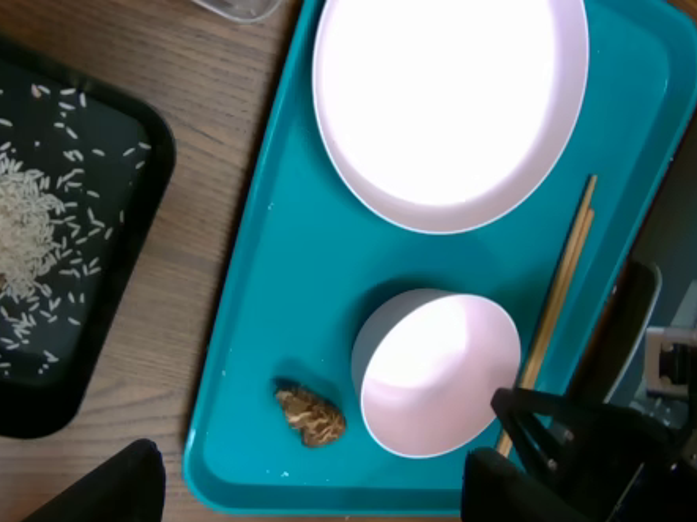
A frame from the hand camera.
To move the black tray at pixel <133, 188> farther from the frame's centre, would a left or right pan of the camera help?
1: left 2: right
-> 2: right
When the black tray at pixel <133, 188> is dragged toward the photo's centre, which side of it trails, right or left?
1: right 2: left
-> 2: left
